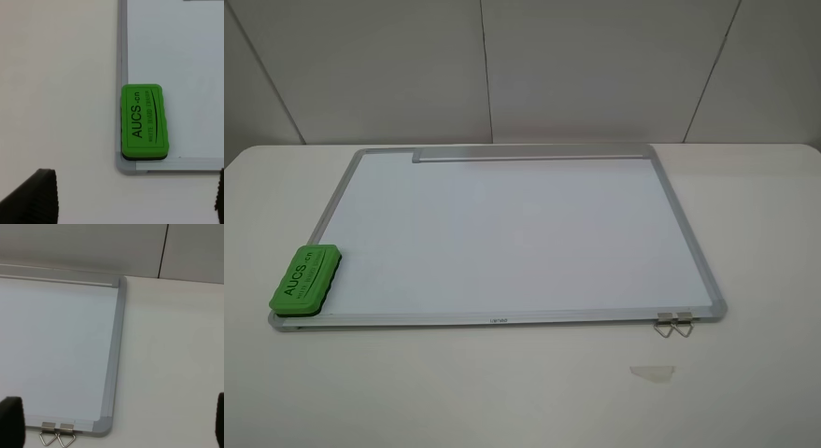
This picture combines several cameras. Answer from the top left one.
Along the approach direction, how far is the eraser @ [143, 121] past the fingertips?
Approx. 27 cm

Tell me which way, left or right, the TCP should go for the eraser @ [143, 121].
Right

